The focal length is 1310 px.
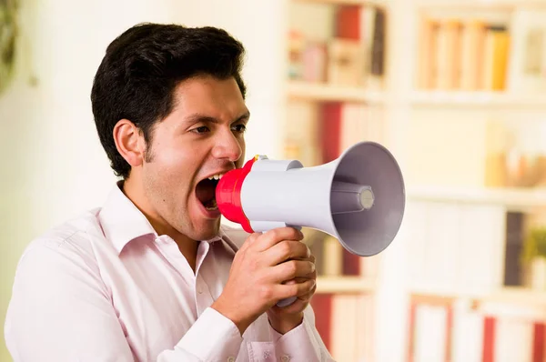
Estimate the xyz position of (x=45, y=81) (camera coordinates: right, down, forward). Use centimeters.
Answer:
(-102, -45, 592)

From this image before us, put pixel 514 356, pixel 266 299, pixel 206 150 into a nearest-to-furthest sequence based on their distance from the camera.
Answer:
pixel 266 299 < pixel 206 150 < pixel 514 356

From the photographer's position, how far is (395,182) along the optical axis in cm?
227

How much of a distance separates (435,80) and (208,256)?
3.11m

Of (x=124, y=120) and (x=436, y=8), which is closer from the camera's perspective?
(x=124, y=120)

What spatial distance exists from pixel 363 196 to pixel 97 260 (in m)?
0.55

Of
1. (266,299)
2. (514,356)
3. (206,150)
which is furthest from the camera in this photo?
(514,356)

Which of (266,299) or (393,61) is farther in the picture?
(393,61)

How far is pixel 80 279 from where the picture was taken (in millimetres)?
2305

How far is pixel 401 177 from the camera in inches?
87.7

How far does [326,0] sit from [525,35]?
0.87 metres

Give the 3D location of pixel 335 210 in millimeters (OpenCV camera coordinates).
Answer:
(105, 50, 2203)

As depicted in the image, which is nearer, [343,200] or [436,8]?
[343,200]

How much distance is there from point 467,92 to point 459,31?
0.27 m

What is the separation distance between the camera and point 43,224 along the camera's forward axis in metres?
5.95

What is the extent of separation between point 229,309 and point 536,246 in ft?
12.0

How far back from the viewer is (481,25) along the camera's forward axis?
5656 millimetres

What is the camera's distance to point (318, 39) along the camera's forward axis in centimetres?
581

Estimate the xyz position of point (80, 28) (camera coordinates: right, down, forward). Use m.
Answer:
(-0.88, -0.69, 5.98)

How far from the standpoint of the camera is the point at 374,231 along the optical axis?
7.39ft

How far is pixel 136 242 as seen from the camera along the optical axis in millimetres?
2588

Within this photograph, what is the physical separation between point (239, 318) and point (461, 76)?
3689 mm

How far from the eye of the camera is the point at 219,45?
2.69 meters
